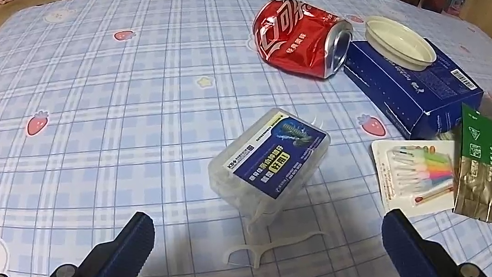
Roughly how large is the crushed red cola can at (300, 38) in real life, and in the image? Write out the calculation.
Actual size ≈ 10.4 cm
Opposite edges: (254, 21), (346, 56)
Size in pixels = √((346 − 254)² + (56 − 21)²) = 98 px
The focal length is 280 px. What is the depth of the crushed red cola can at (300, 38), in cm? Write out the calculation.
Distance from the camera = focal length × actual size / size in pixels = 280 × 10.4 / 98 = 29.7 cm
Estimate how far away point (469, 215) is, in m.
0.200
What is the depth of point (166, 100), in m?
0.245
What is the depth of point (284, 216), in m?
0.187
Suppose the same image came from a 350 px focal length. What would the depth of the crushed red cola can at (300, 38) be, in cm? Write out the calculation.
Distance from the camera = focal length × actual size / size in pixels = 350 × 10.4 / 98 = 37.1 cm
